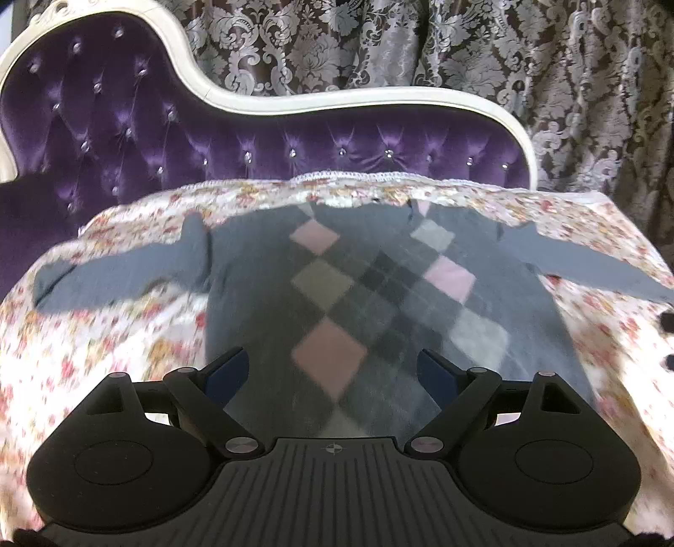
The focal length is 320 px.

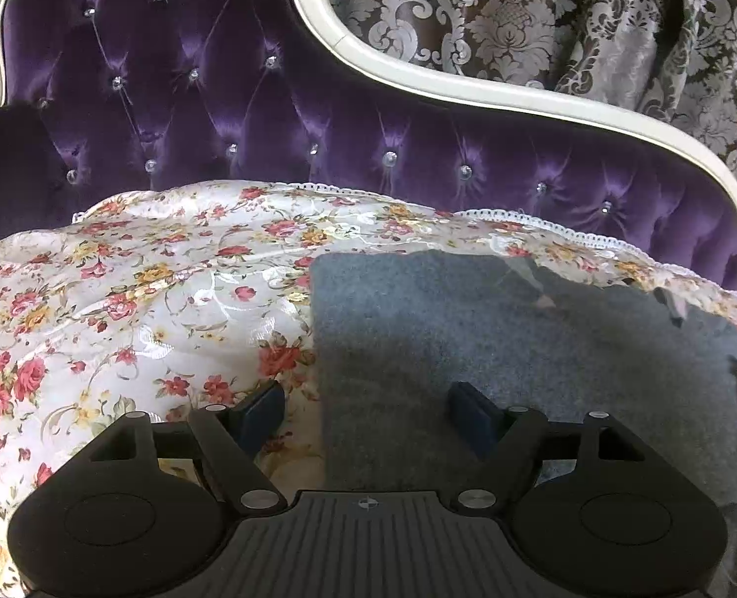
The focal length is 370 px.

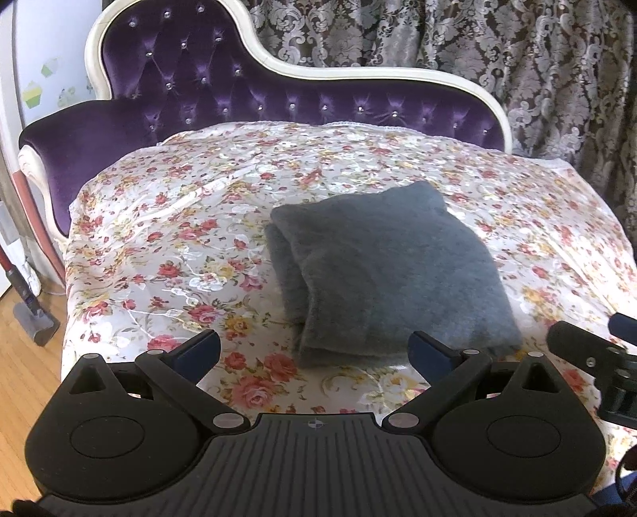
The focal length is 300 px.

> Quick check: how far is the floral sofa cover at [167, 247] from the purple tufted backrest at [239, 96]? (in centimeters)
59.6 cm
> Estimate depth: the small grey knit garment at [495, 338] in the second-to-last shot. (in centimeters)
18.1 cm
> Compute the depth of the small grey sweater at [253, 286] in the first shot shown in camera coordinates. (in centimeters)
31.4 cm
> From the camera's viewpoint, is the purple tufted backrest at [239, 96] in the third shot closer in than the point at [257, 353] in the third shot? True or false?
False
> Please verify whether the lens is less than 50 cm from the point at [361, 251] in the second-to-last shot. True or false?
True
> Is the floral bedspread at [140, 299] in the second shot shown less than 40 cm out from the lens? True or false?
True
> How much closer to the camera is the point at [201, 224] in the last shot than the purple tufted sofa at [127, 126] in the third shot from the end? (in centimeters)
12.0 cm
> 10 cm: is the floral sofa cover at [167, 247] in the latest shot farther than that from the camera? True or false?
True
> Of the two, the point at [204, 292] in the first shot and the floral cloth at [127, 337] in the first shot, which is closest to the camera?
The floral cloth at [127, 337] in the first shot
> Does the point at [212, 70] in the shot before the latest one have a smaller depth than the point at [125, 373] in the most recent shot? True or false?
False
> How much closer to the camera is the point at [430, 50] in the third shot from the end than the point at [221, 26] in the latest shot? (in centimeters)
12.9 cm
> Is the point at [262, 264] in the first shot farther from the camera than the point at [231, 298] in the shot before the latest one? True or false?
True
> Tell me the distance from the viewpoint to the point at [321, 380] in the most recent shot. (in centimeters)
18.9 cm
